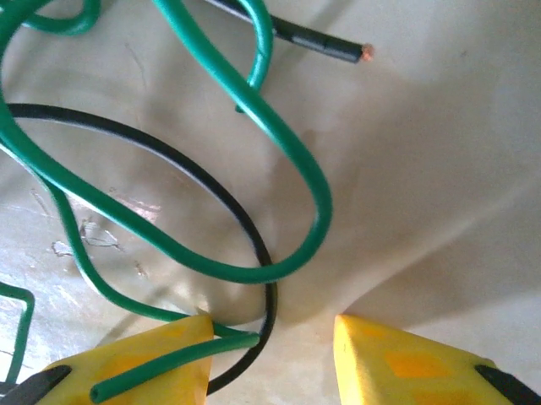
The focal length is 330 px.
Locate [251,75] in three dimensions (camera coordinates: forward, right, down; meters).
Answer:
(0.067, -0.004, -0.026)

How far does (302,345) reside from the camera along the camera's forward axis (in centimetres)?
9.4

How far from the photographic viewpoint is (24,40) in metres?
0.069

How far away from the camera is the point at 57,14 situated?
66mm

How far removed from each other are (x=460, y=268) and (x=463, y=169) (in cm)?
2.6

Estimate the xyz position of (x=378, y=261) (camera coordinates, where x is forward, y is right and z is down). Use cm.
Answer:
(8.2, 2.7, 1.4)

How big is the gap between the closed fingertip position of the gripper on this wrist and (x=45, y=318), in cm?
6.7

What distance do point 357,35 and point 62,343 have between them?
0.116 m

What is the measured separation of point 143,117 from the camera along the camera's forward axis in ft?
0.240

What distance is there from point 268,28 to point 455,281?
0.074 m

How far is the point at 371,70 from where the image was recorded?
0.067 metres

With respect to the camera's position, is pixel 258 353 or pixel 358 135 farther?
pixel 258 353

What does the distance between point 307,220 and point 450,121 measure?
3.8cm

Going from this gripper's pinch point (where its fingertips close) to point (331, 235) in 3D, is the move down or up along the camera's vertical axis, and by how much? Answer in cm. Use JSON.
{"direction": "up", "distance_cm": 2.8}

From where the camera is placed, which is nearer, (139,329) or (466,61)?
(466,61)

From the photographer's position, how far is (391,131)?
0.071m

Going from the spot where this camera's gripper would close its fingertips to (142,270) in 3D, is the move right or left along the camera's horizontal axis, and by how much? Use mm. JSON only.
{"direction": "left", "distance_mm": 35}

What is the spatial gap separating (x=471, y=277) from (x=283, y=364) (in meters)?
0.057

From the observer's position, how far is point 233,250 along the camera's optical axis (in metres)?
0.084

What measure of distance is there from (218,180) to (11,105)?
48mm

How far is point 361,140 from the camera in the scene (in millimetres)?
72

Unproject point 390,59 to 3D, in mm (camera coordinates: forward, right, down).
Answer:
(65, 24, -29)

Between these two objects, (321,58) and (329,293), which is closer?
(321,58)

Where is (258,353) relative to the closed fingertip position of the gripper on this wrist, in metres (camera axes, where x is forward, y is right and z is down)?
(0.000, -0.004, 0.006)

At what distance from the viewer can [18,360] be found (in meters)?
0.103
